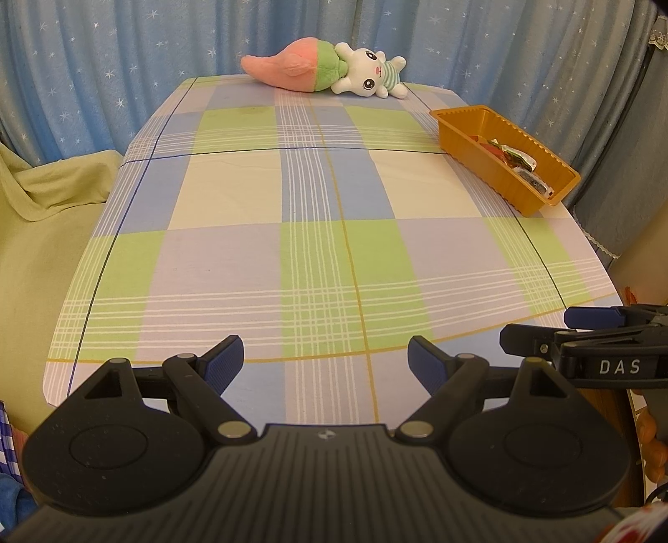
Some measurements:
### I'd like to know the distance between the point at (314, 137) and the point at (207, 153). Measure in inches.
7.3

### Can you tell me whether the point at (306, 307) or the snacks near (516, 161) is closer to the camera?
point at (306, 307)

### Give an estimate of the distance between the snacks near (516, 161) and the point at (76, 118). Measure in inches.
51.9

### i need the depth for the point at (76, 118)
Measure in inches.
29.3

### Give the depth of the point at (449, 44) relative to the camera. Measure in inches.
28.1

